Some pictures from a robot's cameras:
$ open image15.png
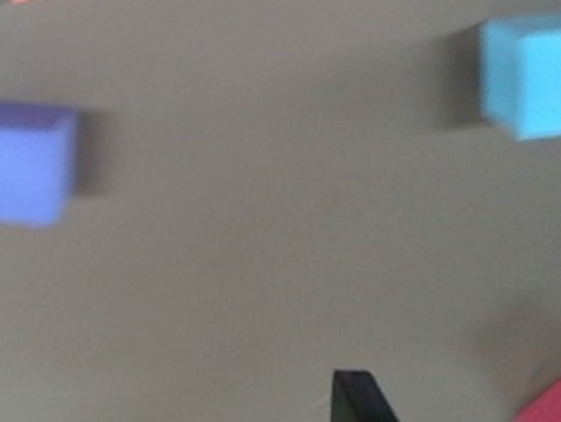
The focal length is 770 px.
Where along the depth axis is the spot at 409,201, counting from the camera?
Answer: 21.2 inches
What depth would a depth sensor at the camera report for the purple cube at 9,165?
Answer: 17.2 inches
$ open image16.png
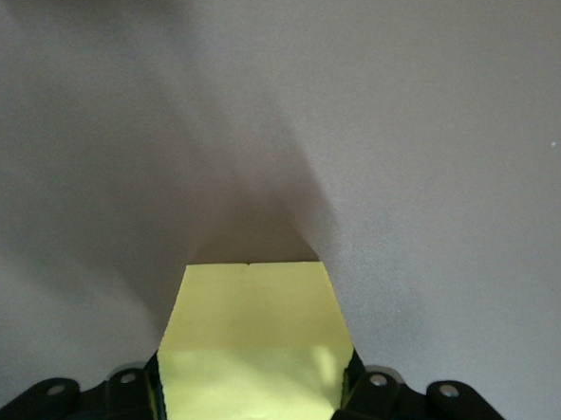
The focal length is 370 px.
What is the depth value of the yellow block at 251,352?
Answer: 4.3 inches
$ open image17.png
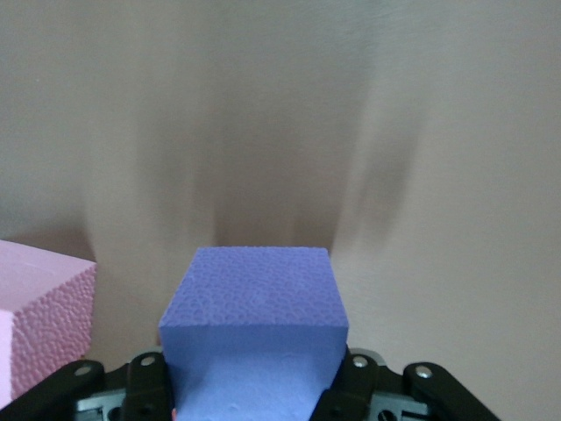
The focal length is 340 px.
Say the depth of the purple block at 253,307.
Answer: 4.5 inches
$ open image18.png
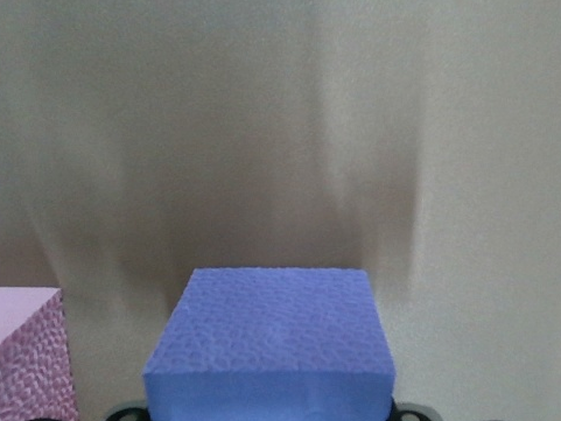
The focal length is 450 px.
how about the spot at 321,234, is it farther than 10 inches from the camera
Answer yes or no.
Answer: No
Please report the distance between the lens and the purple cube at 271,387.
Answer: 4.1 inches
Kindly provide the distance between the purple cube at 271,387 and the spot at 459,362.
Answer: 4.1 inches
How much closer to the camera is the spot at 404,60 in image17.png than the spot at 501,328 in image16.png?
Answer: 1.2 inches
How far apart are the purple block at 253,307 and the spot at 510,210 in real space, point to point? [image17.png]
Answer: 5.9 inches
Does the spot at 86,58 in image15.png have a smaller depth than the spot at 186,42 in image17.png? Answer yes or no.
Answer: No
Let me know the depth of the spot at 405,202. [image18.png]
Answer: 6.2 inches
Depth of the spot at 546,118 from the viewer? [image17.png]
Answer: 6.6 inches
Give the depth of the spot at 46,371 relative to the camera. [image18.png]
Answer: 6.1 inches
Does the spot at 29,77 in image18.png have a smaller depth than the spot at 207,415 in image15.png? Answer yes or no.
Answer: Yes
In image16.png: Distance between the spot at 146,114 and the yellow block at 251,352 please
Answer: 3.8 inches
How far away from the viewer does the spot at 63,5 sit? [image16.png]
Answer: 5.1 inches
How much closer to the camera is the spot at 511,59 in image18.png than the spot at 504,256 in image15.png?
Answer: 16.5 inches
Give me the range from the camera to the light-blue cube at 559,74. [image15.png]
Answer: 17.7 inches
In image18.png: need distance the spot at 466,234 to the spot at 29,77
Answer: 6.1 inches
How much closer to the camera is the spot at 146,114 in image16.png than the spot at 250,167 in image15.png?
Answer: 14.7 inches
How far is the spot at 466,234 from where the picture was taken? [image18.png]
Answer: 6.3 inches
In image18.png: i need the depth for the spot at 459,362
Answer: 6.8 inches
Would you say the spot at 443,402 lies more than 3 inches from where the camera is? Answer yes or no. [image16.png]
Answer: Yes
